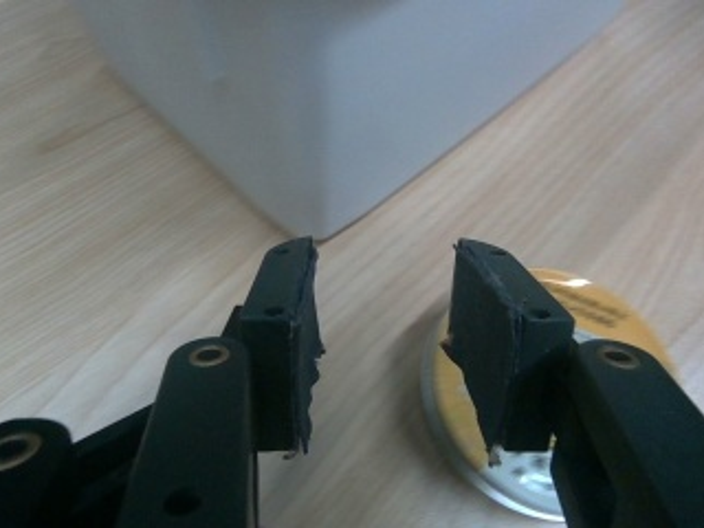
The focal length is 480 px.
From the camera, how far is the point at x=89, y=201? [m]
Roughly 0.186 m from the viewpoint.
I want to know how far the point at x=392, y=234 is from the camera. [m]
Somewhere near 0.184 m.
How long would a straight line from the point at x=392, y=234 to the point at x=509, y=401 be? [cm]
Roughly 11.0 cm in a straight line.
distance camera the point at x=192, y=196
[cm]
It's roughly 18.9 cm from the lens.
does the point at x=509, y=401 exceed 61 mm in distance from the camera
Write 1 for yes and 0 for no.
1
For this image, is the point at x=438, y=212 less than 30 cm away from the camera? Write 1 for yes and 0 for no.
1
